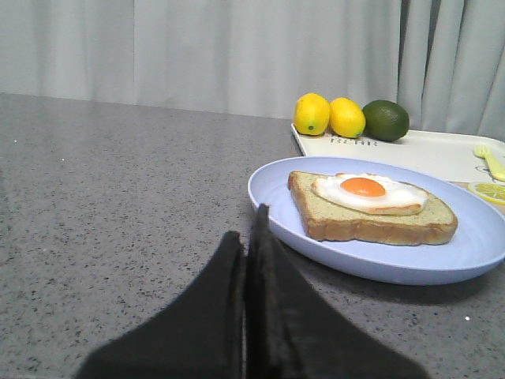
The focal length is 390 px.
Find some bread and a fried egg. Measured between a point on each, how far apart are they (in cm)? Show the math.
Bread: at (328, 221), depth ≈ 31.3 cm
Fried egg: at (371, 193), depth ≈ 34.3 cm
Gap across the image ≈ 4.8 cm
Depth gap = 34.3 - 31.3 = 3.0 cm
Straight-line distance = √(gap across the image² + depth gap²) = √(4.8² + 3.0²) = 5.7 cm
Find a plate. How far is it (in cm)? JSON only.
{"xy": [474, 252], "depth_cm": 31.8}
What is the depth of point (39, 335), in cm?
20.7
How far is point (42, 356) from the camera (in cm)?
19.5
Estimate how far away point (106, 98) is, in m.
0.762
